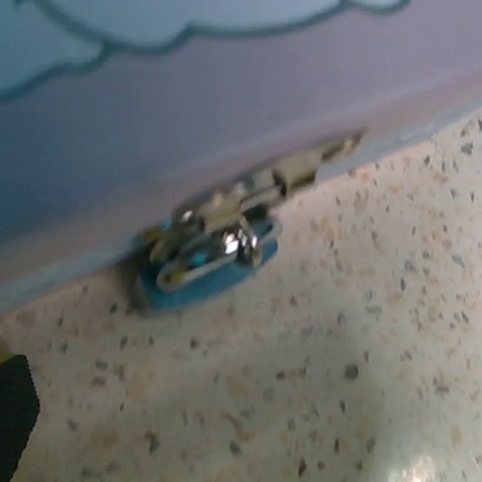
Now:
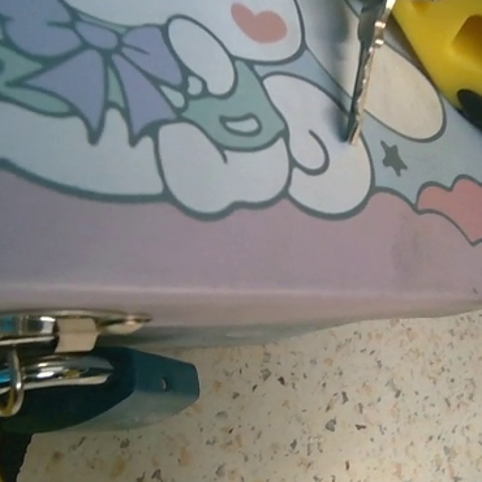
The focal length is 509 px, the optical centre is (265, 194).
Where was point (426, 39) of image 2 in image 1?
out of view
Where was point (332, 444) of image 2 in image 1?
[469, 165]
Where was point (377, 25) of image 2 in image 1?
moved
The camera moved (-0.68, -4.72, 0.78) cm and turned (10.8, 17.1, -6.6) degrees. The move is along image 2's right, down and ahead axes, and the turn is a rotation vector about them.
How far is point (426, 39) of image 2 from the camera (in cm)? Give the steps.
In image 1: out of view, so can't triangulate
Estimated depth ≈ 8.6 cm
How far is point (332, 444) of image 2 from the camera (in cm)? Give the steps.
In image 1: (469, 165)
Lens distortion: small
Corrected for the turn = (469, 165) rotated by (-10.8, -17.1, 6.6) degrees = (305, 274)
Shift in y = 274 - 444 = -170 px
Pixels from centre = 274 - 194 = 80 px
Depth = (focal length * move down - pixels from centre * move ahead) / shift = (509 * (-4.72) - 80 * 0.78) / (-170) = (-2402.48 - 62.4) / (-170) = -2464.88 / (-170) = 14.5 cm
